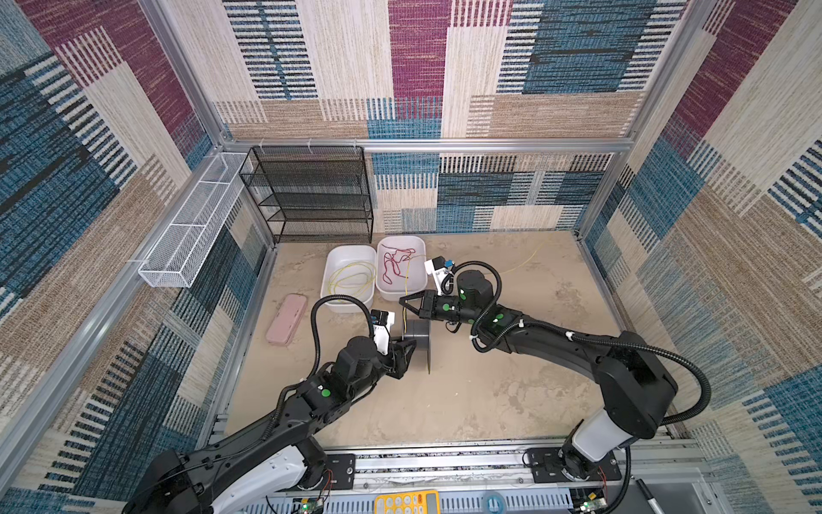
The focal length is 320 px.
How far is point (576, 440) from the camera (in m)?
0.637
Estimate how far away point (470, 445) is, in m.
0.799
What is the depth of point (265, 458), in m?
0.500
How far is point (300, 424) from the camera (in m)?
0.523
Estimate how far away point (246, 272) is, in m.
1.101
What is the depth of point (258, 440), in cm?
48.0
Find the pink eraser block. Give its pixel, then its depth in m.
(282, 330), 0.954 m
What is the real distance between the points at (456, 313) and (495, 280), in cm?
11.3
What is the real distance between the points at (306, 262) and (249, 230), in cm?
21.9
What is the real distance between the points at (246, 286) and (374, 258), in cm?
44.2
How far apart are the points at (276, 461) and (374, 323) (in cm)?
30.2
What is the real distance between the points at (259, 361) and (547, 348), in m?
0.781
